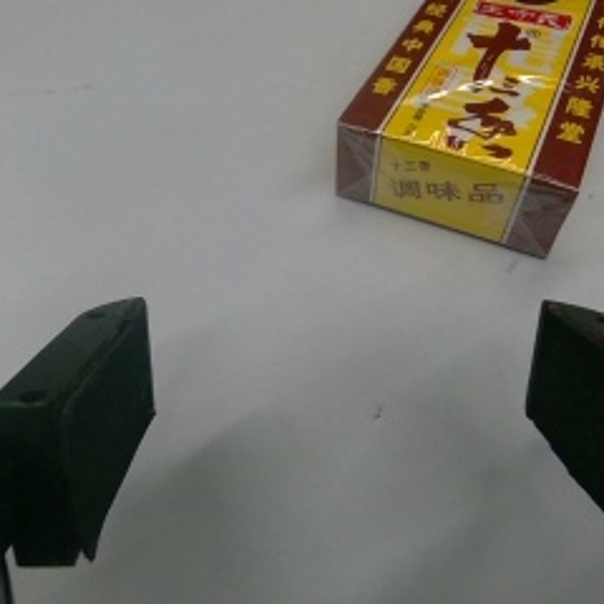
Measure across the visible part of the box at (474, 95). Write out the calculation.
Physical span ≈ 5.7 cm
Edges: (377, 66), (594, 131)
Apparent span = √((594 - 377)² + (131 - 66)²) = 227 px
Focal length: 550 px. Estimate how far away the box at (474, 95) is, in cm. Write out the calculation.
Depth = focal length × physical span / apparent span = 550 × 5.7 / 227 = 13.8 cm
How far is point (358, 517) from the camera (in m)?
0.10
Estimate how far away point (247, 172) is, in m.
0.16
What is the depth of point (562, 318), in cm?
8.6
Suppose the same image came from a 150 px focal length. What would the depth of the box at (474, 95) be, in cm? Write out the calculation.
Depth = focal length × physical span / apparent span = 150 × 5.7 / 227 = 3.8 cm
